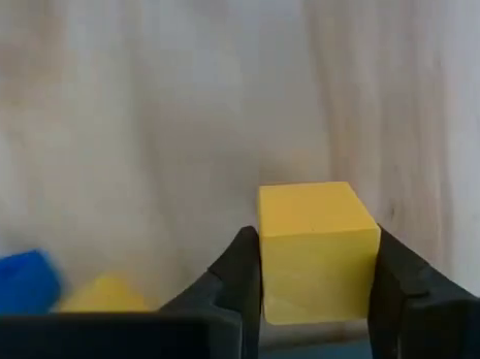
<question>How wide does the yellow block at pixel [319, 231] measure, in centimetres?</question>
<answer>2.9 cm</answer>
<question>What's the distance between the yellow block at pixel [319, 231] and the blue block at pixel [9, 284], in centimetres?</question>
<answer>11.6 cm</answer>
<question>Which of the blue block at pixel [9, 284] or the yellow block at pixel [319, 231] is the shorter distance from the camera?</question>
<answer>the yellow block</answer>
